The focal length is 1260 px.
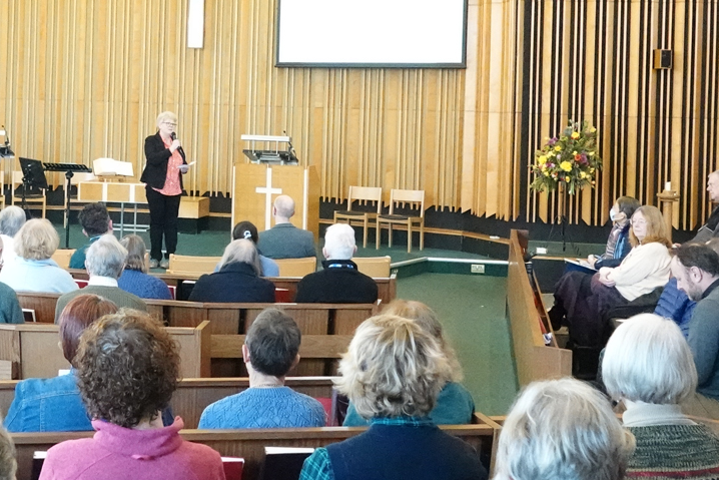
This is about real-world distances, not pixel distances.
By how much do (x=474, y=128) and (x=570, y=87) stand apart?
97 centimetres

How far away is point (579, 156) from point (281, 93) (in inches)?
128

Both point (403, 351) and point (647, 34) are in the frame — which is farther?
point (647, 34)

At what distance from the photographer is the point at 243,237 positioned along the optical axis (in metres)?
6.48

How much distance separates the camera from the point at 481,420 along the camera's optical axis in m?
3.56

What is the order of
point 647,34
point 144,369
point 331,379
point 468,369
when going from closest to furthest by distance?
point 144,369
point 331,379
point 468,369
point 647,34

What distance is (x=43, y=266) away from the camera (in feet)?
18.0

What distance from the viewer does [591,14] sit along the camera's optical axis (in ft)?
39.4

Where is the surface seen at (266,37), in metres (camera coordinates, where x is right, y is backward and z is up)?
(-0.97, -13.13, 2.13)

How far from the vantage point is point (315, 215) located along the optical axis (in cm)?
1217

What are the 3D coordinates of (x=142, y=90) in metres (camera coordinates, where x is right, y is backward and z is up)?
(-2.32, -13.28, 1.60)

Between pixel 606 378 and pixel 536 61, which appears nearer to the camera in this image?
pixel 606 378

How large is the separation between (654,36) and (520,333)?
226 inches

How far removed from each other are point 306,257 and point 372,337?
508 centimetres

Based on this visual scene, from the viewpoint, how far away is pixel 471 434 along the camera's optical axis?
10.5ft

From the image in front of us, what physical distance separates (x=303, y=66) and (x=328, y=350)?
8092 mm

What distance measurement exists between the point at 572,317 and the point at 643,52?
5592 millimetres

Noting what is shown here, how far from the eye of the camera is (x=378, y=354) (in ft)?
8.76

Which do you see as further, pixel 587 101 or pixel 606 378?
pixel 587 101

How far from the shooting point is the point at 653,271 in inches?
260

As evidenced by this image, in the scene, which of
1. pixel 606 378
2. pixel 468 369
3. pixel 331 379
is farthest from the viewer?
pixel 468 369

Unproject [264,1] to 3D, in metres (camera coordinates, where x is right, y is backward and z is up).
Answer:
(-0.99, -13.08, 2.51)

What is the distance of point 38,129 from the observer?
13.4 metres
